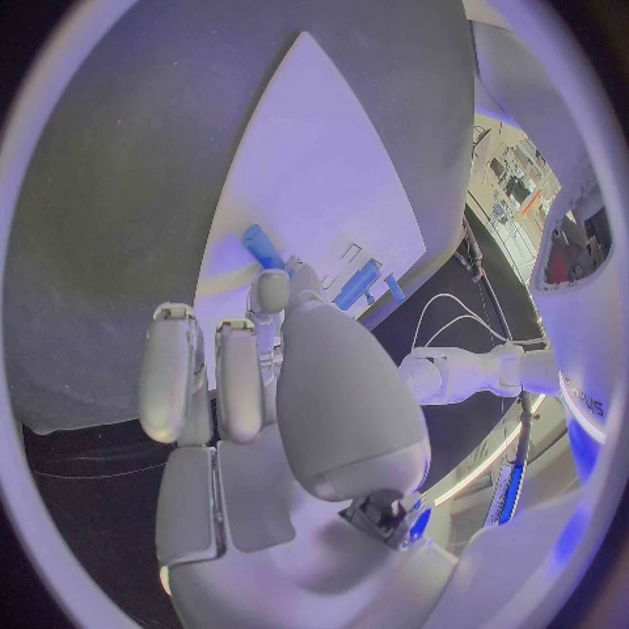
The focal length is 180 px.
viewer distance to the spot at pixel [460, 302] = 592 millimeters
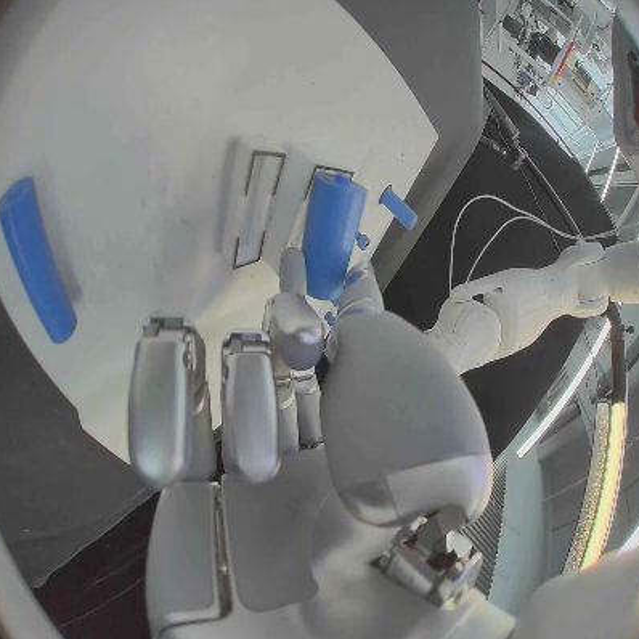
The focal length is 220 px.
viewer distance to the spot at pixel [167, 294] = 103 millimeters
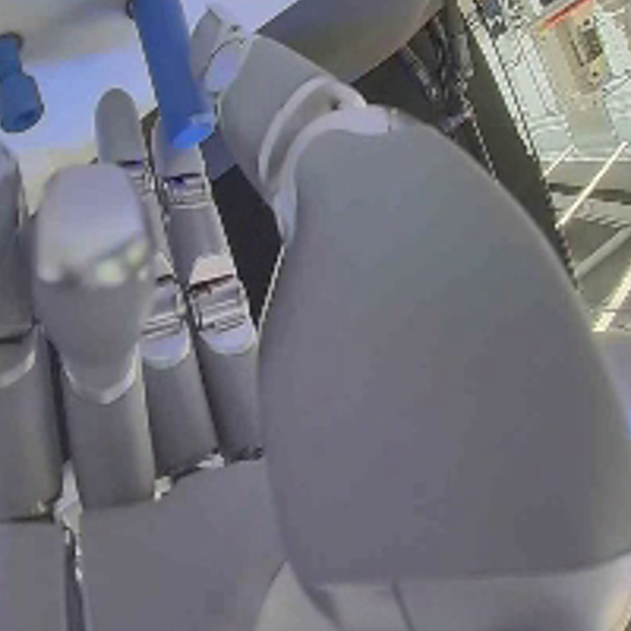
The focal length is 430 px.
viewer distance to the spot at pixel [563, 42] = 2607 millimeters
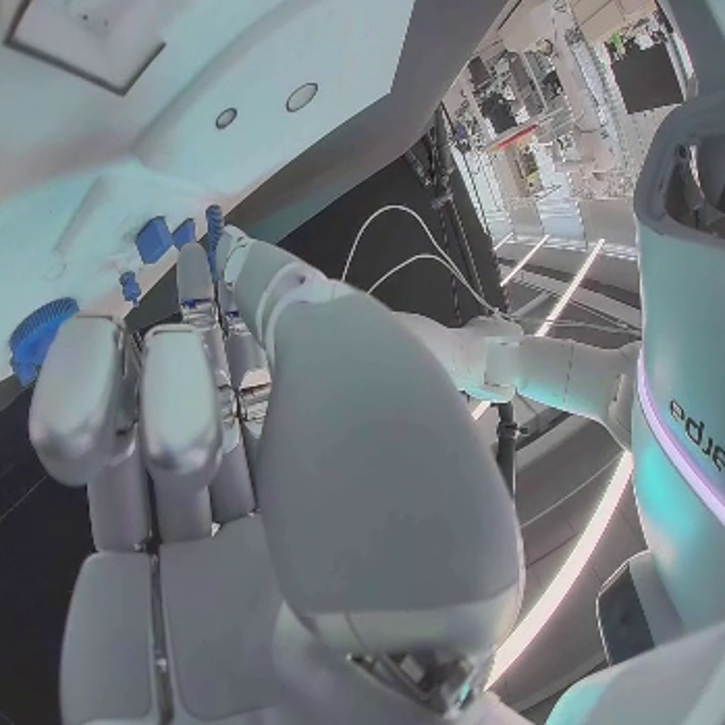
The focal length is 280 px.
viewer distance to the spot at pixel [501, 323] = 470 millimeters
